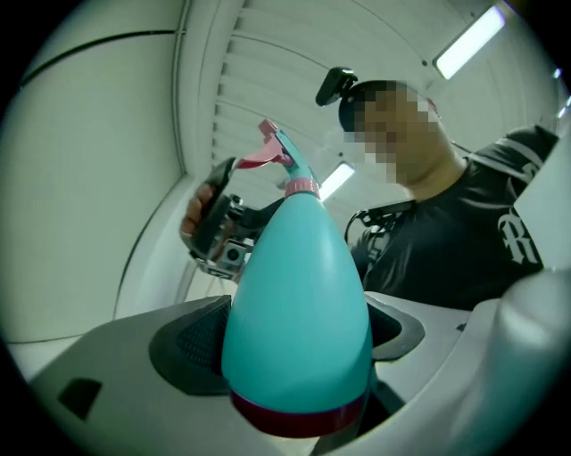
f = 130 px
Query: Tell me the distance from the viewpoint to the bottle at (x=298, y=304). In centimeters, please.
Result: It's 6.4 centimeters away.
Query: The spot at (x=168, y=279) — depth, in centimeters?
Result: Close to 168.4 centimeters.
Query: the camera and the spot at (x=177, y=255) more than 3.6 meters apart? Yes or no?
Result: no
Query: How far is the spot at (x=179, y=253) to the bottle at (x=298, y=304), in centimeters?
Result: Close to 272.1 centimeters.
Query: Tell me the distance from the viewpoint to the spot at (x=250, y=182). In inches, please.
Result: That's 86.3 inches.
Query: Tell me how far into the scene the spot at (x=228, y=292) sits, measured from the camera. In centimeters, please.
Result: Estimated at 189.5 centimeters.
